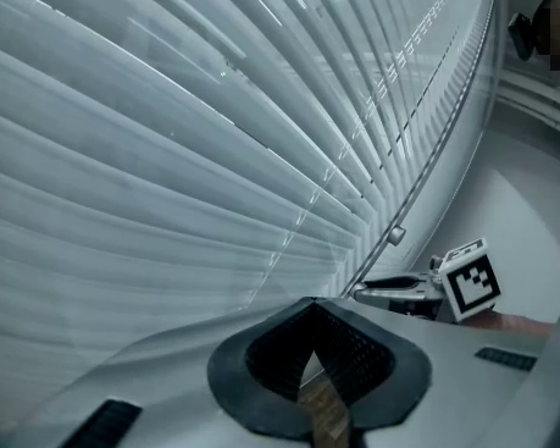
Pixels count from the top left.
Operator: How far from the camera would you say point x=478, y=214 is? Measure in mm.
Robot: ~851 millimeters
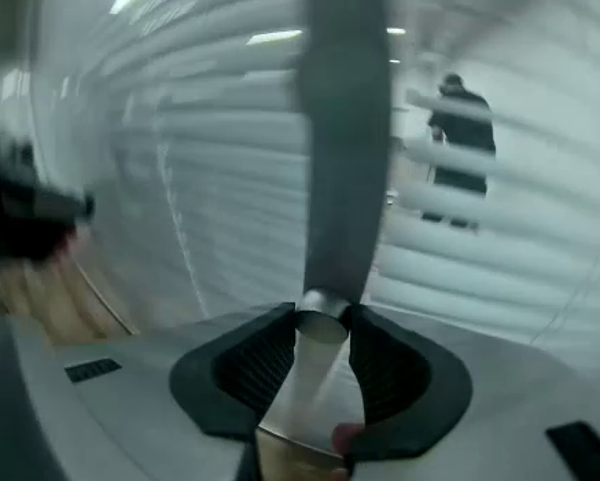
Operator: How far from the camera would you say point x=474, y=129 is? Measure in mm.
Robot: ~61 millimeters
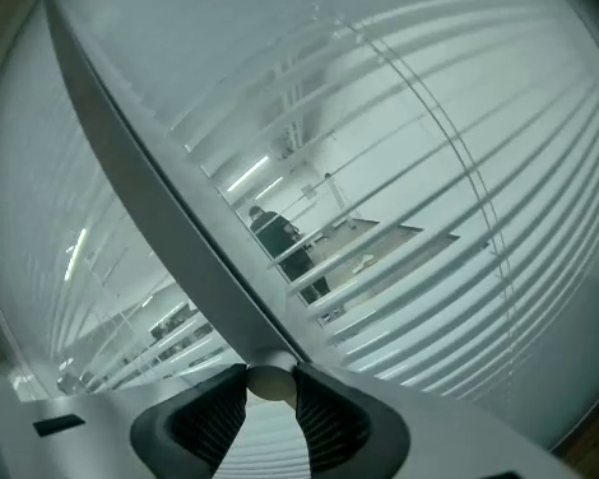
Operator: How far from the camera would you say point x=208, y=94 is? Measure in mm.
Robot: ~103 millimeters
